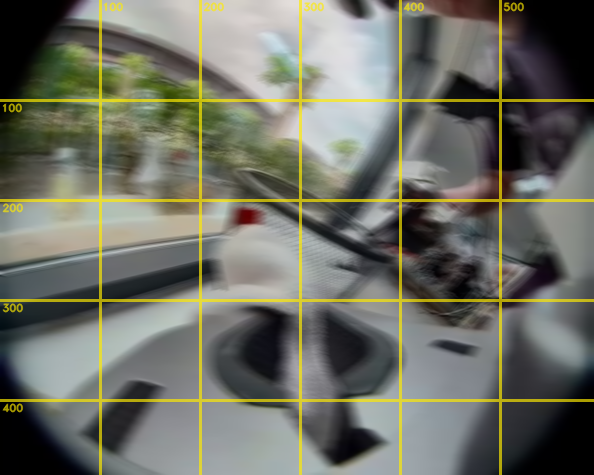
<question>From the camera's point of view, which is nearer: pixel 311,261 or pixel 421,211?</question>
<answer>The closer one is pixel 311,261.</answer>
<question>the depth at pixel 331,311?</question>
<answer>Looks like 8.7 centimetres.</answer>
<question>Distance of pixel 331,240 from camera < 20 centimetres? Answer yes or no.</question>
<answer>yes</answer>
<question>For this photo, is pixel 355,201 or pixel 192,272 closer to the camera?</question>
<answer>Looks like pixel 192,272.</answer>
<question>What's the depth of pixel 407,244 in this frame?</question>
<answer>The camera is 21.4 centimetres from pixel 407,244.</answer>
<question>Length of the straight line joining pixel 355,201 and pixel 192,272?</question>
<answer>Straight line: 112.9 centimetres.</answer>
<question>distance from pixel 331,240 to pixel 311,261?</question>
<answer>I get 2.8 centimetres.</answer>
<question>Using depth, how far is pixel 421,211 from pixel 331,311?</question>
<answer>Looks like 23.7 centimetres.</answer>
